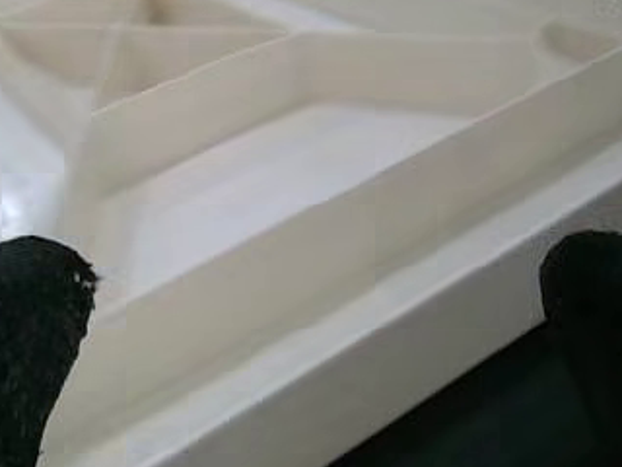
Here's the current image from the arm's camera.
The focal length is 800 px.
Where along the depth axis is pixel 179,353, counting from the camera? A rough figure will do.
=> Roughly 8 inches.
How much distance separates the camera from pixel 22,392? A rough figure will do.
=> Looks like 3 inches.
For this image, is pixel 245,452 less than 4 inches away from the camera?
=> no
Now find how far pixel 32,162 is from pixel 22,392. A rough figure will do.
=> Around 10 inches, point to point.
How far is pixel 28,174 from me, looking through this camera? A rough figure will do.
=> About 12 inches.
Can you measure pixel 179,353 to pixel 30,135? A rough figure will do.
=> Close to 7 inches.
